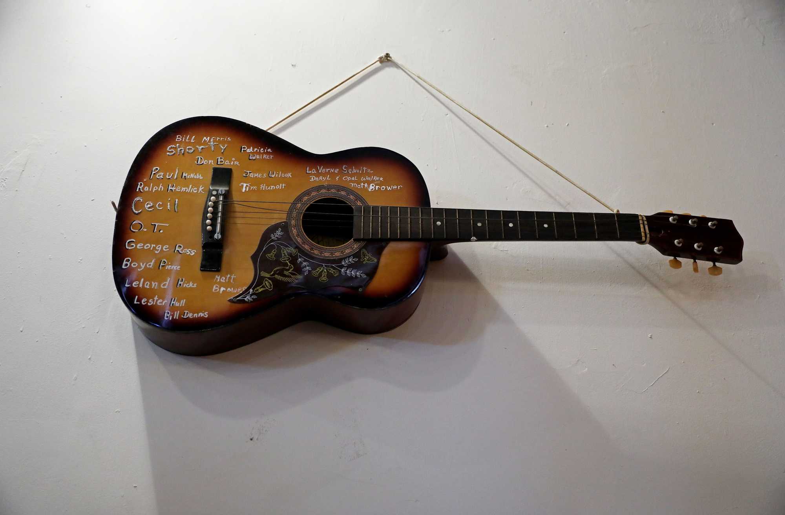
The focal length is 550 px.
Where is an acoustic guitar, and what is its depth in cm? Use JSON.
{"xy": [314, 234], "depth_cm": 86.0}
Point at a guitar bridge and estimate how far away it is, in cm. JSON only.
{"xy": [214, 220], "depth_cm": 80.9}
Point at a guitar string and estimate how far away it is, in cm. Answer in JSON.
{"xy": [402, 216], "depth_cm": 82.8}
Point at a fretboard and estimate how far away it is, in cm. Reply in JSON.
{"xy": [491, 224], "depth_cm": 84.0}
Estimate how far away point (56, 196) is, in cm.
92.2
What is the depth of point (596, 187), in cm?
100.2
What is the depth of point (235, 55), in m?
1.06
